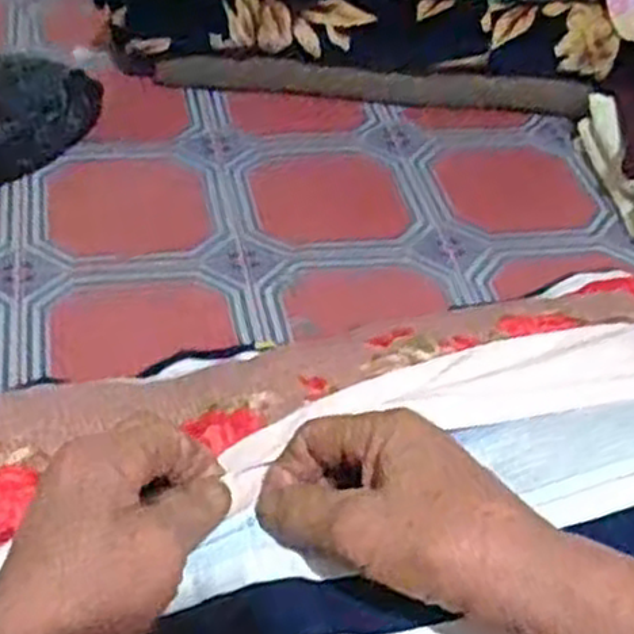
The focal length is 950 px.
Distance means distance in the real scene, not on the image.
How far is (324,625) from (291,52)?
654mm

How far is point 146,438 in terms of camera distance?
36.2cm

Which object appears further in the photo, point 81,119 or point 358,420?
point 81,119

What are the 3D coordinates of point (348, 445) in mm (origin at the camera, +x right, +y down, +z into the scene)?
(12, 50, 369)

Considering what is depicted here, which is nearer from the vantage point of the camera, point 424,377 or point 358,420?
point 358,420

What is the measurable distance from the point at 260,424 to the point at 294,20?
21.37 inches

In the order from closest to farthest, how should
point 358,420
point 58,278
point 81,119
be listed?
point 358,420 → point 58,278 → point 81,119

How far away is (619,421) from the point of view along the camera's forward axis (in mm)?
477

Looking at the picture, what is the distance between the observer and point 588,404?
1.572 feet

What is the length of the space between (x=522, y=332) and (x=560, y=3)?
49.6 centimetres

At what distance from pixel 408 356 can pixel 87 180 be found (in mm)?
428

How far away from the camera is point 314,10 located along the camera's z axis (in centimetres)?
88.3

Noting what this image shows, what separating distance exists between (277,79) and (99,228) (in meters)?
0.255

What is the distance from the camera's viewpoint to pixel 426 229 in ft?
2.608

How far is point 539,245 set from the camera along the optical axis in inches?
30.43

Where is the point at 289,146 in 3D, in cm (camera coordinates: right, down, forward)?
(-2.5, -15.2, 88.8)

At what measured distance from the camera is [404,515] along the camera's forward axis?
12.86 inches

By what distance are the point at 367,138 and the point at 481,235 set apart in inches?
6.95

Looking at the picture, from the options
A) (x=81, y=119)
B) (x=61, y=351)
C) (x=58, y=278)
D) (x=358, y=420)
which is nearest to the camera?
(x=358, y=420)

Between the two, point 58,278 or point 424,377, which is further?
point 58,278

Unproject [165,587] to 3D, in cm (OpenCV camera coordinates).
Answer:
(-5.3, 9.4, 32.6)

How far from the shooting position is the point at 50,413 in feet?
1.504

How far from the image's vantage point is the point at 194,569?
0.384 metres
